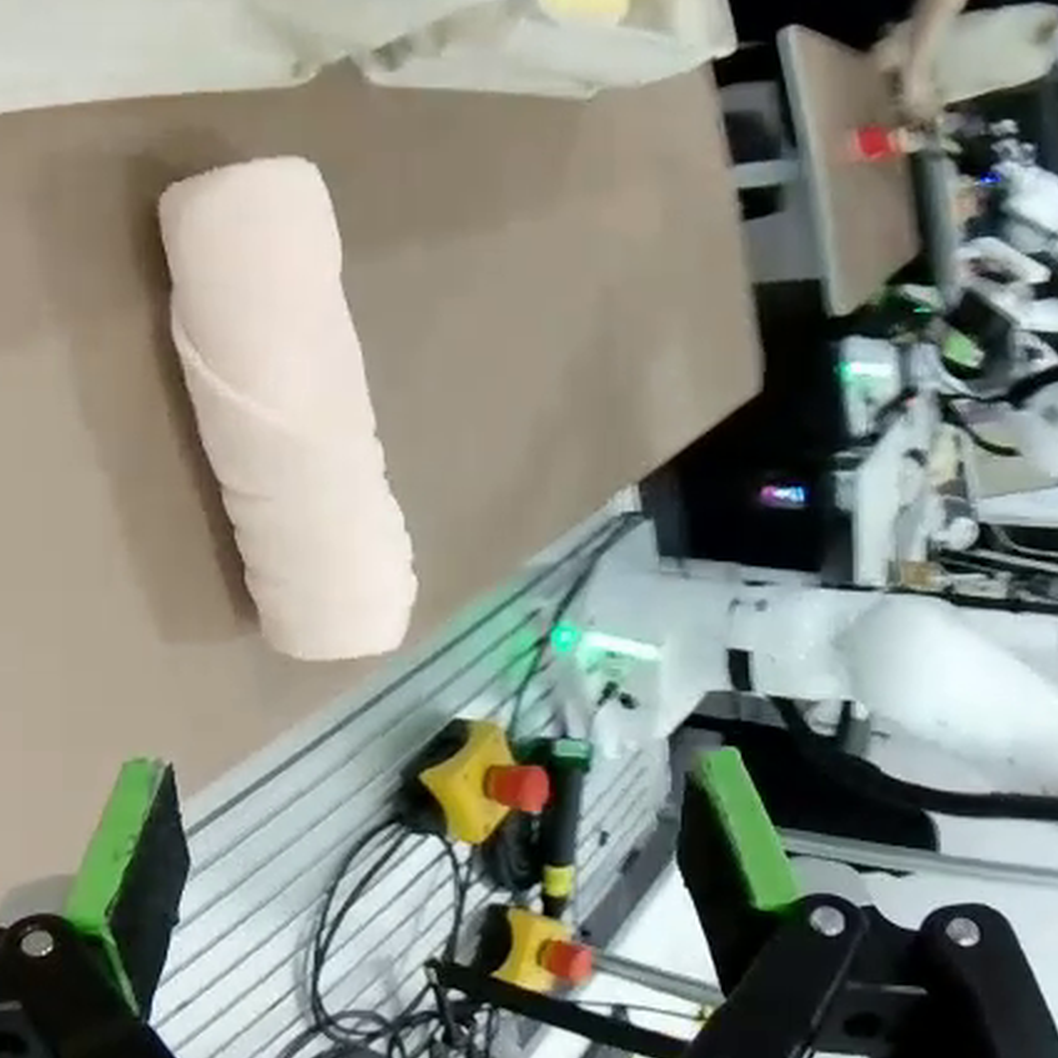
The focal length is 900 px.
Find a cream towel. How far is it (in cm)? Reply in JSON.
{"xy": [285, 425], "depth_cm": 35.8}
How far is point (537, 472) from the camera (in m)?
0.59
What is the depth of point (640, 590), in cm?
90.8
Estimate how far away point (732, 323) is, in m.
0.86
